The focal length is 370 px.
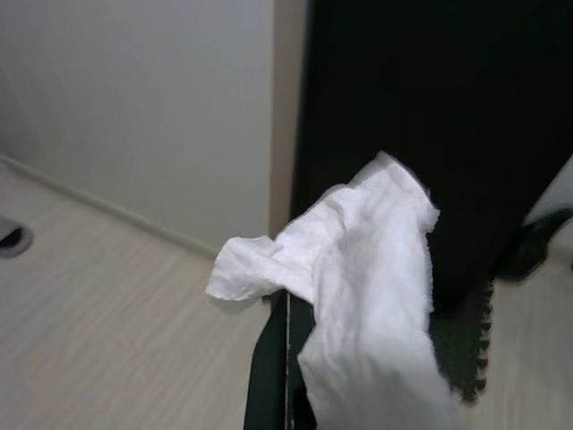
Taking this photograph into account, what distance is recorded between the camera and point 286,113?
0.703 m

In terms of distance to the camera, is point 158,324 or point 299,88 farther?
point 158,324

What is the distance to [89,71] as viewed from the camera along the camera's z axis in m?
0.835

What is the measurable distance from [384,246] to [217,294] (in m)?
0.051

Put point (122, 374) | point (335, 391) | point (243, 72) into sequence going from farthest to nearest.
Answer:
1. point (122, 374)
2. point (243, 72)
3. point (335, 391)

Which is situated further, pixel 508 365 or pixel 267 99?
pixel 508 365

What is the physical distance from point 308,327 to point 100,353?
1013 millimetres

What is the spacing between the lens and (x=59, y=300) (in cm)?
100.9

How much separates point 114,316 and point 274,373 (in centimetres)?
104.6

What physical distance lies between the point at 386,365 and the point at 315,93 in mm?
708

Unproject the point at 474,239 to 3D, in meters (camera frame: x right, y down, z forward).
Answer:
(0.413, 0.056, 0.811)

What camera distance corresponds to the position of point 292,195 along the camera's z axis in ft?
2.985

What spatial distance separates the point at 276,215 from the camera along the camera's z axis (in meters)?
0.887

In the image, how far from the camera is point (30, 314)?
977 millimetres

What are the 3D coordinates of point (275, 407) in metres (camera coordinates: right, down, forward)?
(-0.002, 0.036, 0.068)

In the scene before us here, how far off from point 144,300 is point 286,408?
1.046 m

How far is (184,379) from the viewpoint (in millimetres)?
877

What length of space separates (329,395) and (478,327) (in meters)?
1.092

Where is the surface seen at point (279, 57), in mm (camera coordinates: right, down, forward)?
(-14, -254, 595)

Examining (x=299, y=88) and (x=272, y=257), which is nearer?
(x=272, y=257)

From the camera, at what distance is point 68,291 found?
3.369ft

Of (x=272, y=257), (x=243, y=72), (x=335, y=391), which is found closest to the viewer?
(x=335, y=391)

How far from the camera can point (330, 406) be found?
68 millimetres
